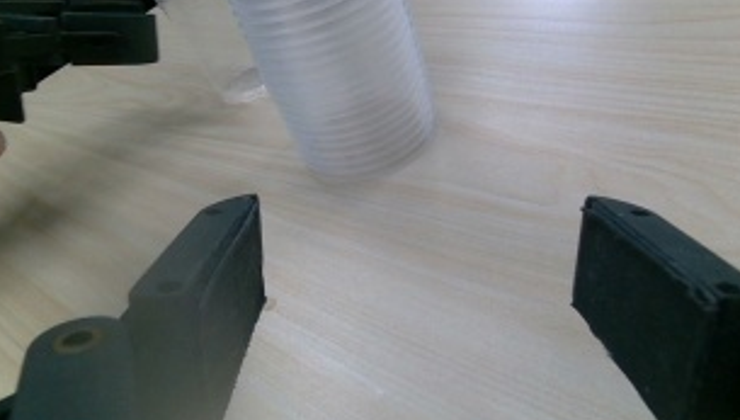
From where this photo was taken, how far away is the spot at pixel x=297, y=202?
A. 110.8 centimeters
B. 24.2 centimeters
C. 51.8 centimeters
B.
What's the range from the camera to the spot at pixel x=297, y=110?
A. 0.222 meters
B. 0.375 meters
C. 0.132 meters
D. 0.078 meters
A.
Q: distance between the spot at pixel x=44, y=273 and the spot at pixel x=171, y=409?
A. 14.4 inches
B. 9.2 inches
B.
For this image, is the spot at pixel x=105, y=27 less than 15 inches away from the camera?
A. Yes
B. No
A.
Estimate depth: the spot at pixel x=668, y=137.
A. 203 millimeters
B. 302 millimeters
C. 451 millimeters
A.
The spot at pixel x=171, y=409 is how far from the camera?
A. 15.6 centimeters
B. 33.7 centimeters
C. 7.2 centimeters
C.
